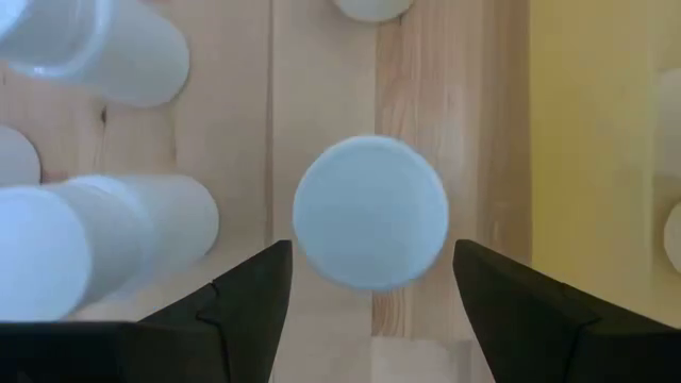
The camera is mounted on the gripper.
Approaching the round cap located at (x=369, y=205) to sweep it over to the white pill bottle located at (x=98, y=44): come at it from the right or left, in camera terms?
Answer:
Right.
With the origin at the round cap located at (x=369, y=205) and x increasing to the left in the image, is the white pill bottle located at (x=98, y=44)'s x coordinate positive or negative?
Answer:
Positive.
